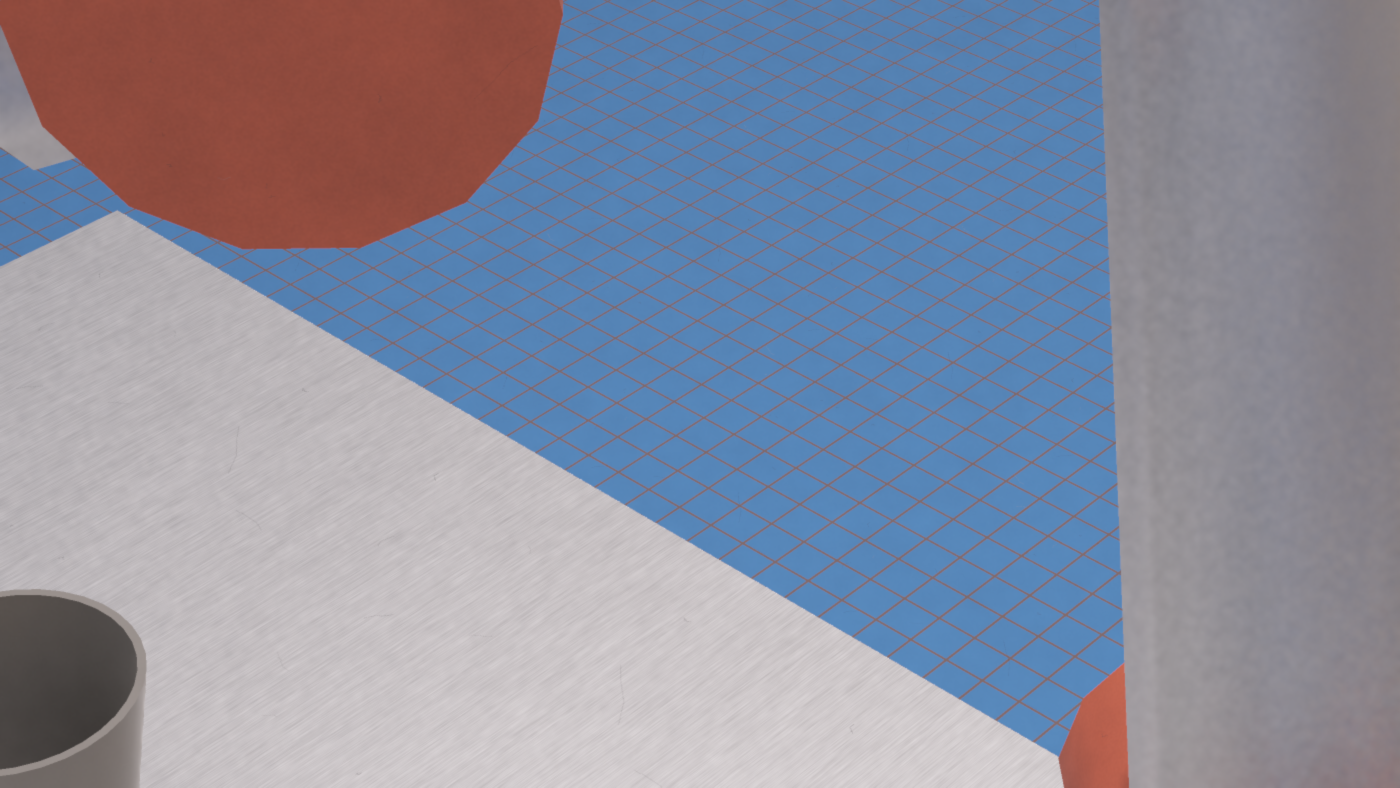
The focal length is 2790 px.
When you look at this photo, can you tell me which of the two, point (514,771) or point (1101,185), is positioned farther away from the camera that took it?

point (1101,185)

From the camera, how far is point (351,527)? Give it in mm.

1102 mm

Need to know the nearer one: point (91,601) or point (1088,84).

point (91,601)

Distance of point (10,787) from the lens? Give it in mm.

870 mm

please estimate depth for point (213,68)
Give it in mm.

524 mm

